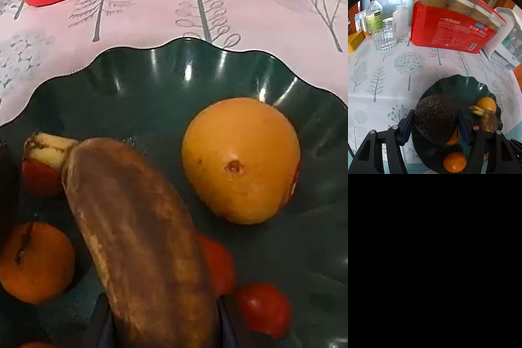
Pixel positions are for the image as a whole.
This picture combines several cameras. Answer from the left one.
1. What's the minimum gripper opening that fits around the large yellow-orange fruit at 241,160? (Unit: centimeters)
5.3 cm
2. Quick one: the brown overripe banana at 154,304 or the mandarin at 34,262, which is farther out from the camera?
the mandarin
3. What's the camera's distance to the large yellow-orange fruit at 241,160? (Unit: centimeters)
12.7 cm
